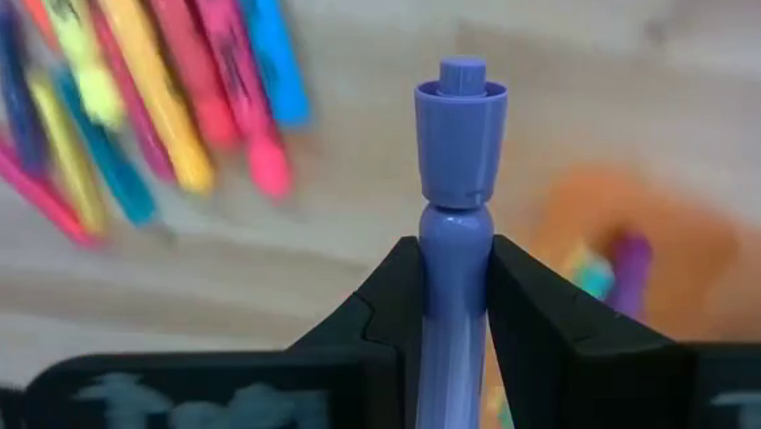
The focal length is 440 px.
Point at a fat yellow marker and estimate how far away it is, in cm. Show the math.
Pixel: (72, 166)
Edge pixels: (39, 72), (98, 234)
Apparent size = sqrt((98 - 39)**2 + (234 - 72)**2) = 172 px
Physical size ~ 8.7 cm
Distance from the camera = focal length * physical size / apparent size = 440 * 8.7 / 172 = 22.3 cm
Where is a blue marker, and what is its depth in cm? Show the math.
Pixel: (123, 181)
Edge pixels: (53, 72), (149, 221)
Apparent size = sqrt((149 - 53)**2 + (221 - 72)**2) = 177 px
Physical size ~ 8.6 cm
Distance from the camera = focal length * physical size / apparent size = 440 * 8.6 / 177 = 21.4 cm
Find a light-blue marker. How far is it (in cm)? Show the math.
Pixel: (269, 34)
Edge pixels: (249, 41), (287, 29)
Apparent size = sqrt((287 - 249)**2 + (41 - 29)**2) = 40 px
Physical size ~ 1.8 cm
Distance from the camera = focal length * physical size / apparent size = 440 * 1.8 / 40 = 19.8 cm
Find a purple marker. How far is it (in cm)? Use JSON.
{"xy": [462, 102], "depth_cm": 8.3}
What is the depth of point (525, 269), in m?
0.09
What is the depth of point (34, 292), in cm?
26.1
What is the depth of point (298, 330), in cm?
26.3
